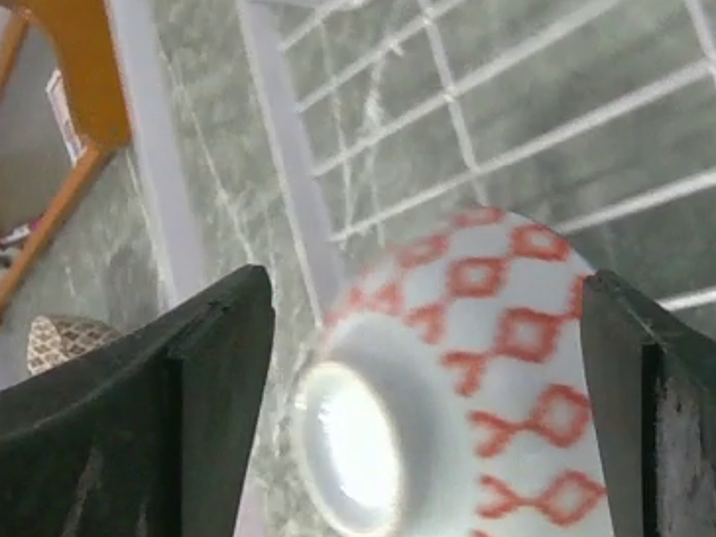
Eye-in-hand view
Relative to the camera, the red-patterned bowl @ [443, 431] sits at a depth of 19 cm.
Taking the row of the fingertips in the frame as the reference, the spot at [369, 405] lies below it.
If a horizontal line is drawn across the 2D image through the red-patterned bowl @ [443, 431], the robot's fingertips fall above it.
